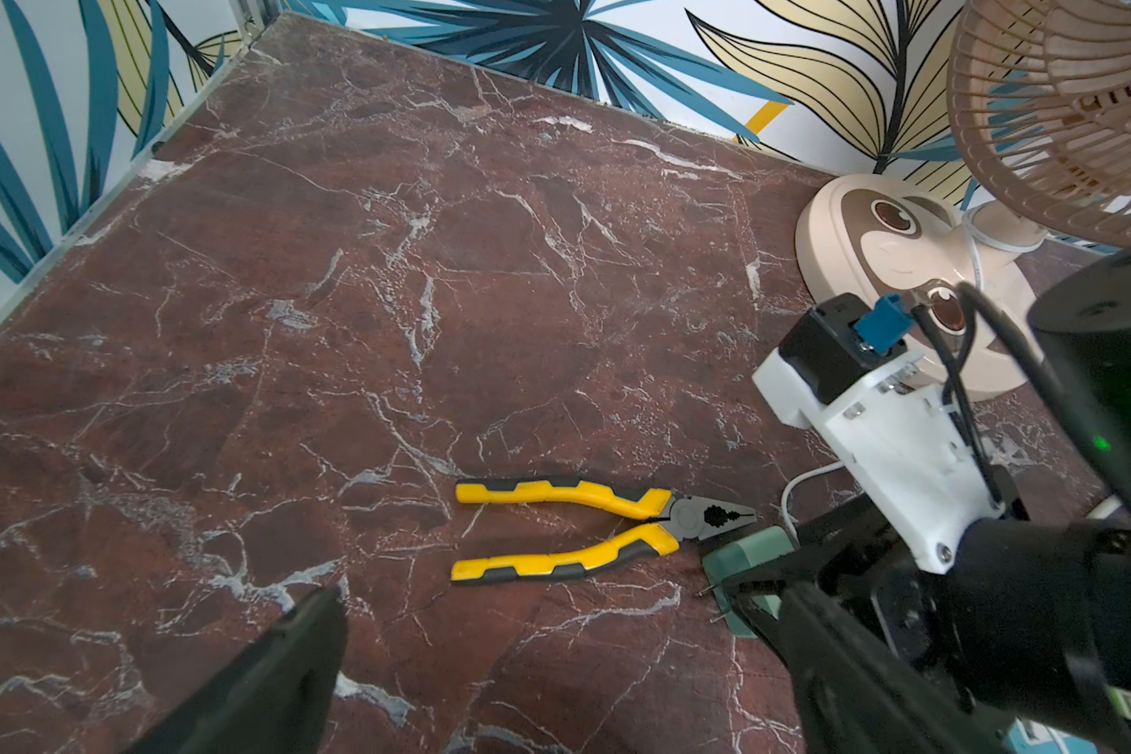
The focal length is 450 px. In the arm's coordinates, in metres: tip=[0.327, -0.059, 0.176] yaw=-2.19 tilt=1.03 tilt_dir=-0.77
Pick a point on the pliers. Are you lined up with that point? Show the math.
Pliers: pixel (677, 519)
Going straight down, the gripper lands at: (488, 624)
Error right in the image ≈ 0.103 m
Error up in the image ≈ 0.049 m
Image right, in the arm's axes = (cos(yaw), sin(yaw)) = (cos(-2.19), sin(-2.19)) = (-0.580, -0.814)
Image up, in the arm's axes = (-sin(yaw), cos(yaw)) = (0.814, -0.580)
Move = error right · image right + error up · image up = 0.103 · (-0.580, -0.814) + 0.049 · (0.814, -0.580) = (-0.020, -0.112) m
Target = tip + move = (0.327, -0.059) + (-0.020, -0.112) = (0.307, -0.171) m
Length of the move = √((-0.020)² + (-0.112)²) = 0.114 m
Lined up (within 0.02 m)? 0.114 ≥ 0.02, so no
